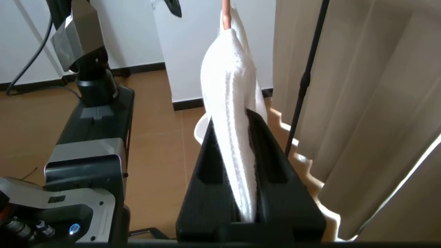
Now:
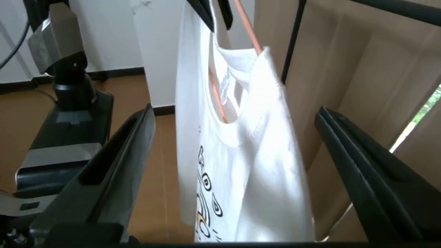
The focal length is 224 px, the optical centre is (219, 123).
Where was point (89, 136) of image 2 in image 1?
[111, 131]
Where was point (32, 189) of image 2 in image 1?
[59, 183]
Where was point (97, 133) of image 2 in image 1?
[118, 128]
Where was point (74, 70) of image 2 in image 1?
[96, 66]
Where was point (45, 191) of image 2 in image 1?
[71, 185]
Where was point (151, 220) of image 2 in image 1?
[173, 213]
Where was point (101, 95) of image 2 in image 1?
[122, 90]
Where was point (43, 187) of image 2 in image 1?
[68, 181]
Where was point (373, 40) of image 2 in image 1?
[412, 22]
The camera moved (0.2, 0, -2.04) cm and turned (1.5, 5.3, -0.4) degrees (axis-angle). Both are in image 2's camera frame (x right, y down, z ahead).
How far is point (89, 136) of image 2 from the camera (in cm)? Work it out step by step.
Same point in image 1: (111, 131)
Lens distortion: small
Without the rotation = (111, 131) rotated by (-1.5, -5.3, 0.4) degrees = (84, 137)
Shift in x = 84 - 89 = -5 px, too small to triangulate
Depth by eye: about 51.1 cm
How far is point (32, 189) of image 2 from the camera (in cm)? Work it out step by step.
Same point in image 1: (59, 183)
Lens distortion: small
Without the rotation = (59, 183) rotated by (-1.5, -5.3, 0.4) degrees = (23, 193)
Shift in x = 23 - 32 = -9 px, too small to triangulate
Depth by eye: about 42.7 cm
